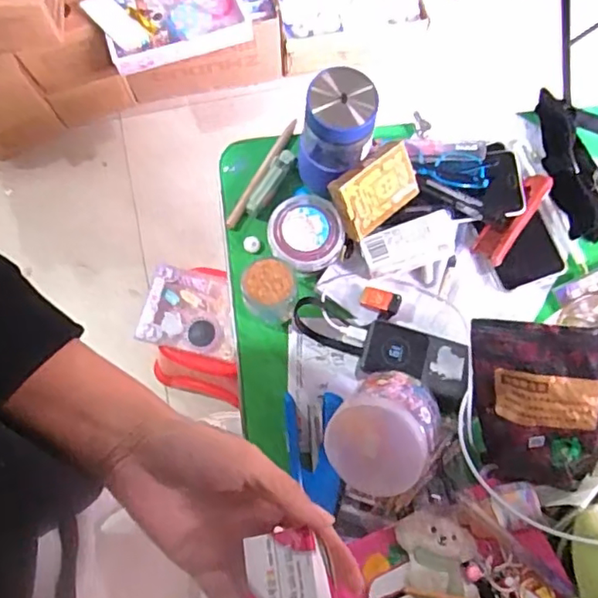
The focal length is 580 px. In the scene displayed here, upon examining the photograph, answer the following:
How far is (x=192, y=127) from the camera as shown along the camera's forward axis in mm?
1429

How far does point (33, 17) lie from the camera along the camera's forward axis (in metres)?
1.11

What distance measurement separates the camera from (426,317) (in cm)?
59.6

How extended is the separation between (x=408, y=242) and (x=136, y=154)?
1.02 m

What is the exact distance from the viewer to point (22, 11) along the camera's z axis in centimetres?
109.3

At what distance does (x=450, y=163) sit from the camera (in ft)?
1.96

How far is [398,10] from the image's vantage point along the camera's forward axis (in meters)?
1.43

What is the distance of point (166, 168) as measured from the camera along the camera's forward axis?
140.8 centimetres

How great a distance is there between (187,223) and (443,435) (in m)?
1.02

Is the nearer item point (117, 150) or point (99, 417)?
point (99, 417)

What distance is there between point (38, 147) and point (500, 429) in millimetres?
1294

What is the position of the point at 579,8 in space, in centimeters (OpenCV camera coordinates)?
(65.7, -68.3, 132.7)

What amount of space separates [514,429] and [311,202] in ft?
0.92

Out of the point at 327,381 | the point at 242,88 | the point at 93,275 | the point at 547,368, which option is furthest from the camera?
the point at 242,88

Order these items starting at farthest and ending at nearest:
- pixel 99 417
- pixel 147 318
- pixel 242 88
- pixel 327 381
1. pixel 242 88
2. pixel 147 318
3. pixel 327 381
4. pixel 99 417

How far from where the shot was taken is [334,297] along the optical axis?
1.925ft

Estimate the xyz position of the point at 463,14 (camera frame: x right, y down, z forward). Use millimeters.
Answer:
(405, -702, 1406)

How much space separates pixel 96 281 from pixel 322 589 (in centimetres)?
115.7

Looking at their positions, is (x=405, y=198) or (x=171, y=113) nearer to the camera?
(x=405, y=198)

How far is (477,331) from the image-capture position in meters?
0.48

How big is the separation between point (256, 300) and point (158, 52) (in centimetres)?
86.8

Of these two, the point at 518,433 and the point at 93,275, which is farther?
the point at 93,275

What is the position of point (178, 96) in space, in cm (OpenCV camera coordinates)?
(-30.2, -50.8, 146.7)
